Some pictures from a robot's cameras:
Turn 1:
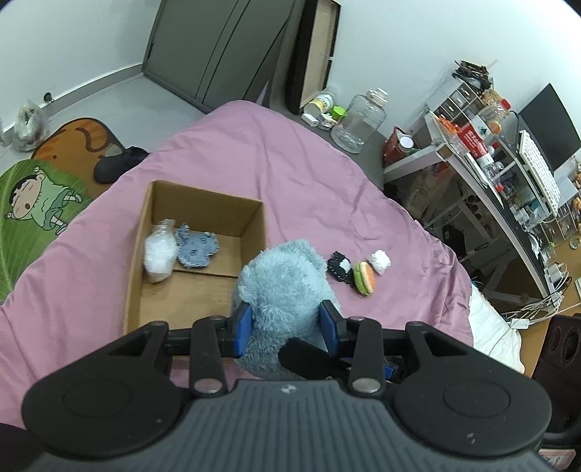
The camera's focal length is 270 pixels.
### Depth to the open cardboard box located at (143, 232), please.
11.1in

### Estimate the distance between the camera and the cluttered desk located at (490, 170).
28.5in

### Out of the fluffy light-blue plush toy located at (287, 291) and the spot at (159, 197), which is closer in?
The fluffy light-blue plush toy located at (287, 291)

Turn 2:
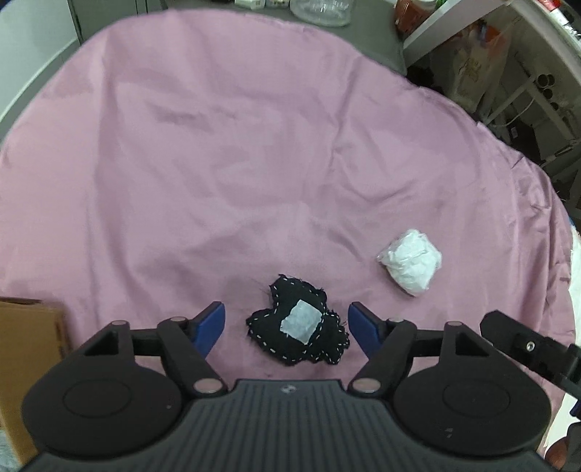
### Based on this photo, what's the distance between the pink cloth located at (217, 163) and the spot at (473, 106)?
28.1in

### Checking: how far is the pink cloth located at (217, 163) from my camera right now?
8.1in

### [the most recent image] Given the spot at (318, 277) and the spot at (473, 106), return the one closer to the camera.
The spot at (318, 277)

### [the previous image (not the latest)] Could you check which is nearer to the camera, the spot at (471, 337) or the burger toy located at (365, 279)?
The burger toy located at (365, 279)

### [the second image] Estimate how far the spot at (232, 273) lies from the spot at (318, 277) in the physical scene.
2.4in

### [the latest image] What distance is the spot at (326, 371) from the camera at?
6.9in

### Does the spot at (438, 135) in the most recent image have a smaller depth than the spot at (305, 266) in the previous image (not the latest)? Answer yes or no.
No

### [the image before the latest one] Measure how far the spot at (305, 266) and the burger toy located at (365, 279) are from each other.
13.1in

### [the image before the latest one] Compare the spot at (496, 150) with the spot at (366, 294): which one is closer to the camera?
The spot at (366, 294)

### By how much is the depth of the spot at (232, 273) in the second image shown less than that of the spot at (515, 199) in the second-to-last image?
25.7in

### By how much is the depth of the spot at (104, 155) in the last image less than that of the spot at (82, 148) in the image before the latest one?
24.9in

